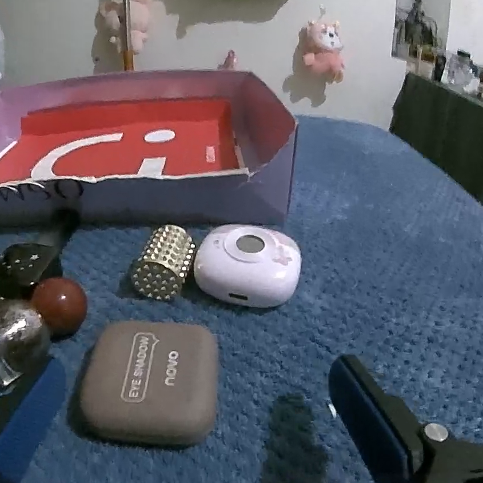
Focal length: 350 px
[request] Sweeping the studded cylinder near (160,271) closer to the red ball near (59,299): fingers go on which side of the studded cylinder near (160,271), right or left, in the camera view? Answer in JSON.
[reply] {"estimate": "right"}
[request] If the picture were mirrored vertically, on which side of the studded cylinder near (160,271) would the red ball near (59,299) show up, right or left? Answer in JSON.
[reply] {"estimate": "left"}
